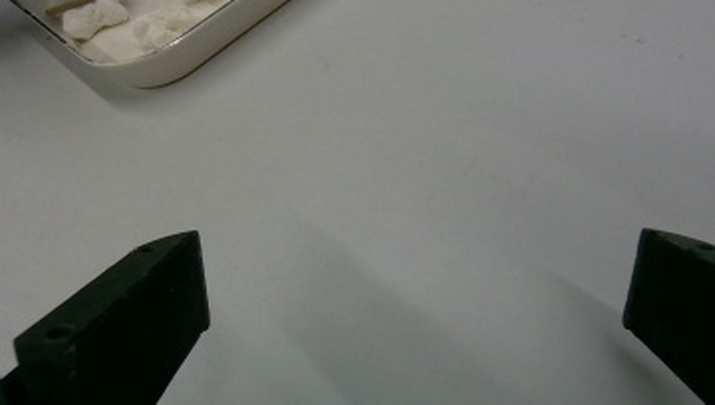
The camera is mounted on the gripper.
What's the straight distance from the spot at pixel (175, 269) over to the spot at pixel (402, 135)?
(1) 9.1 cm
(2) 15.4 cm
(1)
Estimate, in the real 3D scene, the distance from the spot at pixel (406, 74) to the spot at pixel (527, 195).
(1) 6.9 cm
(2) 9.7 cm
(1)
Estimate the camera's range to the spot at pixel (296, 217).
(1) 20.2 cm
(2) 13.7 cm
(2)
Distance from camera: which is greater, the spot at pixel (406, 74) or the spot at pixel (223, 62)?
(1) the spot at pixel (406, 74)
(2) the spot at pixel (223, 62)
(2)
